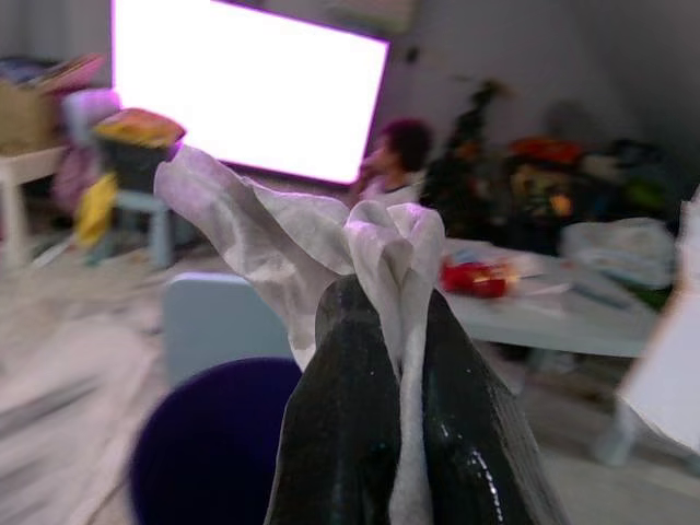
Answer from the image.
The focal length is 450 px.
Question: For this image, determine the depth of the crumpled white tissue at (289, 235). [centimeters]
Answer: The range from the camera to the crumpled white tissue at (289, 235) is 11.0 cm.

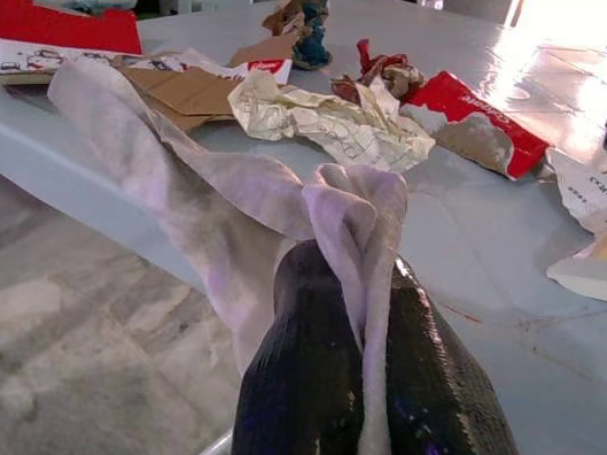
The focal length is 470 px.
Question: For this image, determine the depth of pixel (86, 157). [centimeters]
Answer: The range from the camera to pixel (86, 157) is 27.8 cm.

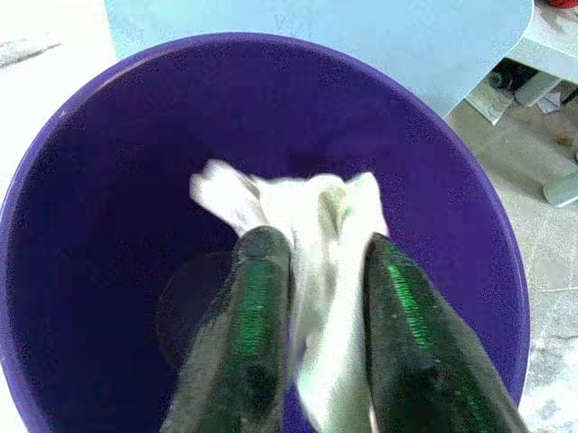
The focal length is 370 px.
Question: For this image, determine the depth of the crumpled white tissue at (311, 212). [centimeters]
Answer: The range from the camera to the crumpled white tissue at (311, 212) is 9.8 cm.

